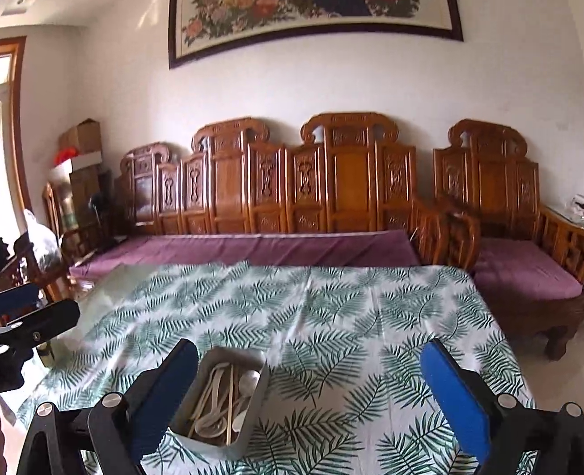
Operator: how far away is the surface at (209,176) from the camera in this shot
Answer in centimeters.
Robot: 162.7 centimeters
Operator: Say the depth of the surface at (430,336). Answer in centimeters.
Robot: 52.2 centimeters
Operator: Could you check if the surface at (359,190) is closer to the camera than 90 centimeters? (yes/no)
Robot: no
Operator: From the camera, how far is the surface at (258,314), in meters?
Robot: 0.674 meters
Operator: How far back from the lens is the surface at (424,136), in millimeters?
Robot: 1316 millimeters
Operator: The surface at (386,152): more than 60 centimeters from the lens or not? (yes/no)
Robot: yes
